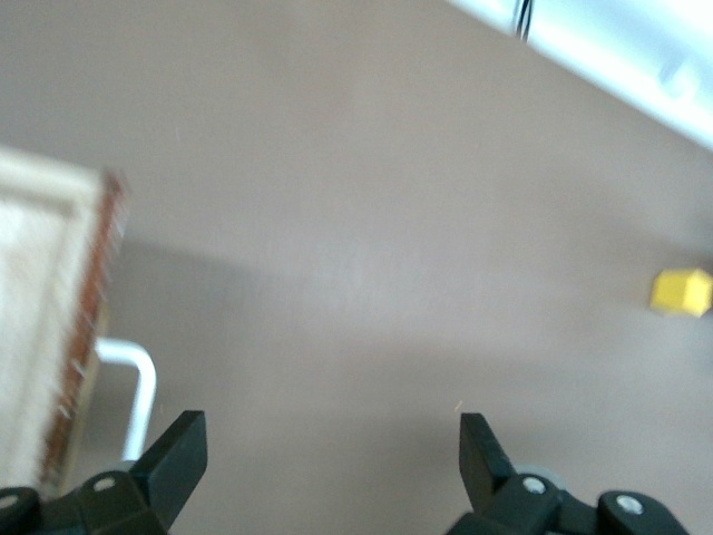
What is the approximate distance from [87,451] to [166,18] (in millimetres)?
363

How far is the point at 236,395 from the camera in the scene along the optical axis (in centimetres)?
38.1

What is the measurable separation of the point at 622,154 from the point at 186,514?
0.70 meters

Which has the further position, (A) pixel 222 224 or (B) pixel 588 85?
(B) pixel 588 85

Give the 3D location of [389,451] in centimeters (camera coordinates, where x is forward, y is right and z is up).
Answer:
(44.4, 3.0, -18.5)

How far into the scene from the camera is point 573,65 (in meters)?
0.59

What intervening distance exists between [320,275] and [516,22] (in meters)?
0.41

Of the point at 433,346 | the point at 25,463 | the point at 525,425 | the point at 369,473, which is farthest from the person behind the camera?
the point at 525,425

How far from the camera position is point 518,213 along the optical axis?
53.3 cm

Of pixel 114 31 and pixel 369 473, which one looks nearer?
pixel 114 31

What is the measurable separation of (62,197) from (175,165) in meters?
0.09

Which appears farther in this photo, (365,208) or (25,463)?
(365,208)

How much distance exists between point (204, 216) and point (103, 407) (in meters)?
0.17

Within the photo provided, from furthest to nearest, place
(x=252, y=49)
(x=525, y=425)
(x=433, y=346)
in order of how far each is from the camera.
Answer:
(x=525, y=425), (x=433, y=346), (x=252, y=49)

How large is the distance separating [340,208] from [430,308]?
0.15m

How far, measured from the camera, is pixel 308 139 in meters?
0.42

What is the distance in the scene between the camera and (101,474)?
0.11 m

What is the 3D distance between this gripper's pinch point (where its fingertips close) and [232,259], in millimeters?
254

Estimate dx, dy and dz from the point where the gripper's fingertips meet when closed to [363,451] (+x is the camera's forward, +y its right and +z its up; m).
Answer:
(0.267, 0.014, -0.118)

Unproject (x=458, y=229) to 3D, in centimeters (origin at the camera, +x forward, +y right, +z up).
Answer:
(49.3, 11.2, 4.9)

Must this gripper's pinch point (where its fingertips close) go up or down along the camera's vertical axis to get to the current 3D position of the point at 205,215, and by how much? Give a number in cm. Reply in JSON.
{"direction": "up", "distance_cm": 11.2}

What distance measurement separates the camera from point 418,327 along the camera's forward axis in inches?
18.31

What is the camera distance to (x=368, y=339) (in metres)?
0.44

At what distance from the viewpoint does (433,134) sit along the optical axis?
0.48 m

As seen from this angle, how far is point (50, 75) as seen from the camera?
332 millimetres

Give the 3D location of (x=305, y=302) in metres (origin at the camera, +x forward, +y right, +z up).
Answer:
(0.412, -0.052, -0.029)

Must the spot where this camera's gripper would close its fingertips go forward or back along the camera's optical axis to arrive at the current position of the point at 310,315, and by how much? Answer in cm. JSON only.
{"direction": "forward", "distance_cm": 24.9}
